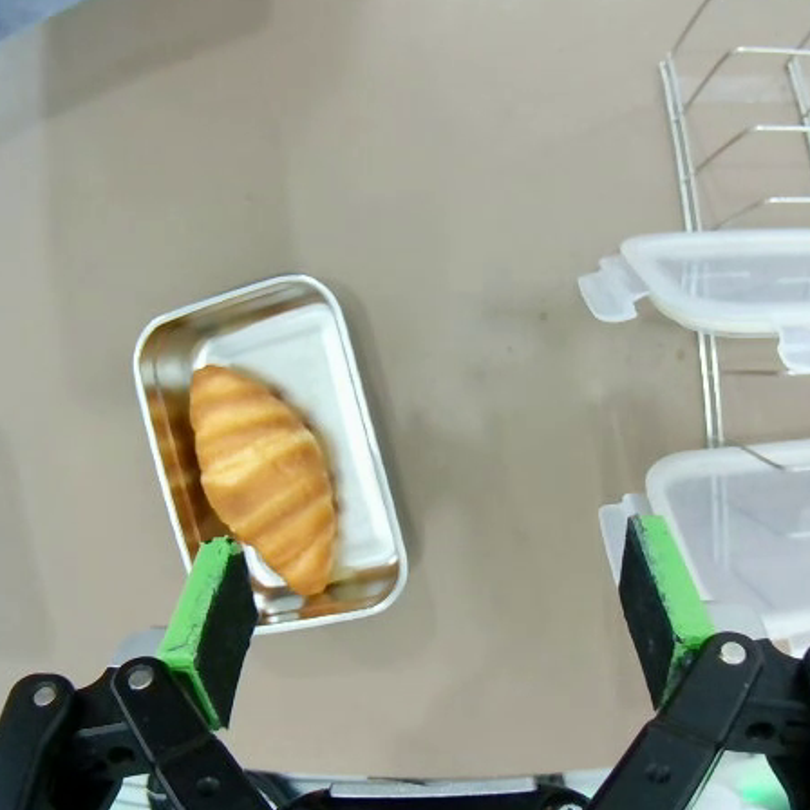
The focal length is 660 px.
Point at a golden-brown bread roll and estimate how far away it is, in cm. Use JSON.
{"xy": [266, 485], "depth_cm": 34.6}
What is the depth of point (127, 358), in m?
0.408
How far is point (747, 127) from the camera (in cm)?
33.9
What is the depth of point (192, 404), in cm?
36.5
